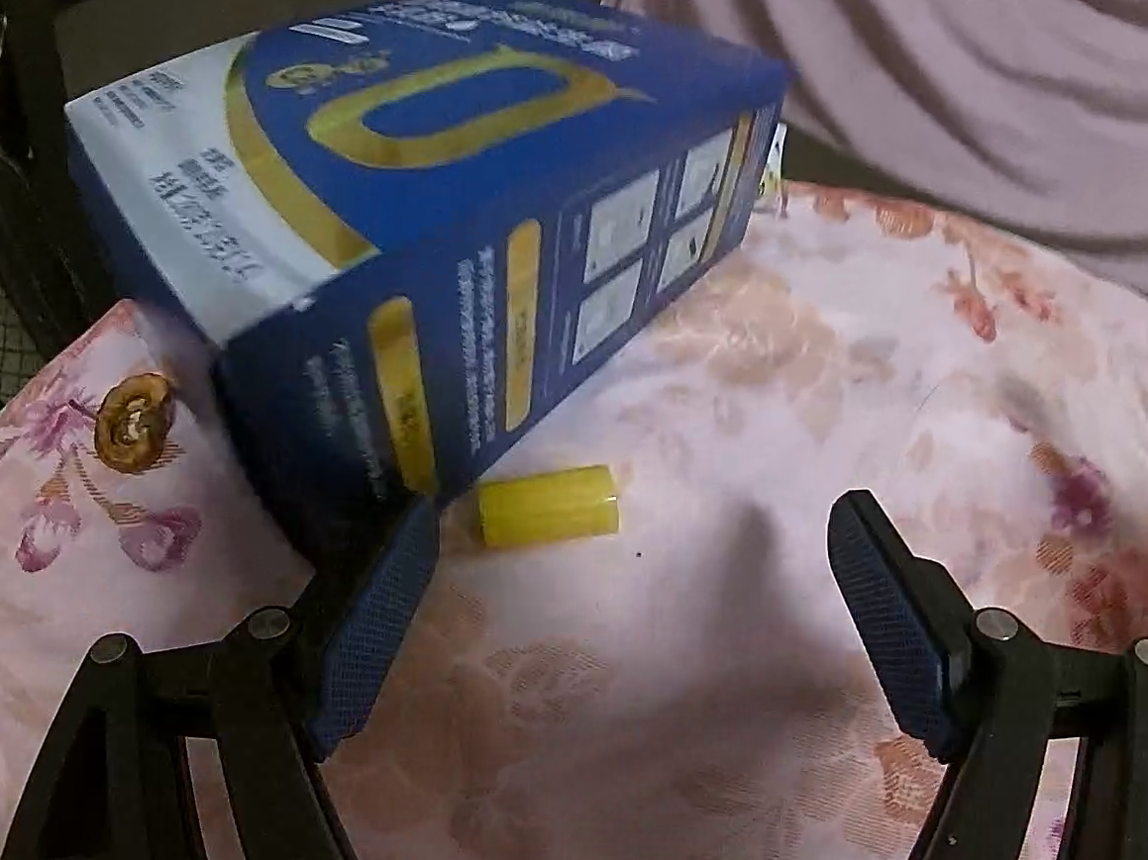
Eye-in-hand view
Report the longest visible dimension of the yellow tube seen at column 548, row 505. That's around 2.9 cm.
Give me the width of the yellow tube seen at column 548, row 505, please. That'd be about 1.5 cm.
Find the depth of the blue box seen at column 467, row 228. Somewhere near 8.6 cm.
